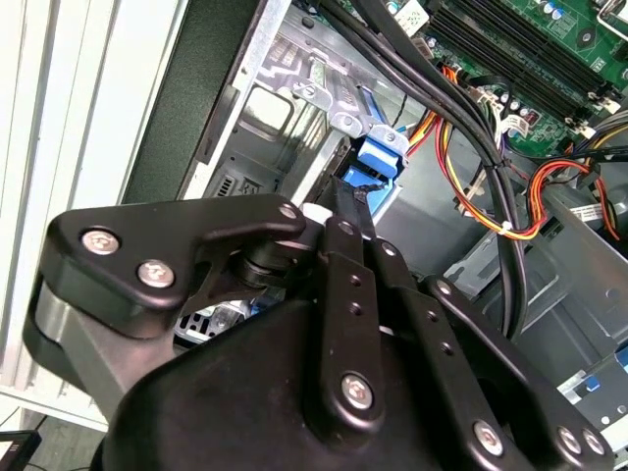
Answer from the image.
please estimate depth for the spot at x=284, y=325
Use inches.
Roughly 3.2 in

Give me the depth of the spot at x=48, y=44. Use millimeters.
Roughly 289 mm

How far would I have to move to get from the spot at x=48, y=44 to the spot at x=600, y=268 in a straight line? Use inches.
Roughly 16.2 in

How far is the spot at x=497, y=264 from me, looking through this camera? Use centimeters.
Roughly 30.3 cm

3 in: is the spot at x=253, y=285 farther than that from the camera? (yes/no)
Yes

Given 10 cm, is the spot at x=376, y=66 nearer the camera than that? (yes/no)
No

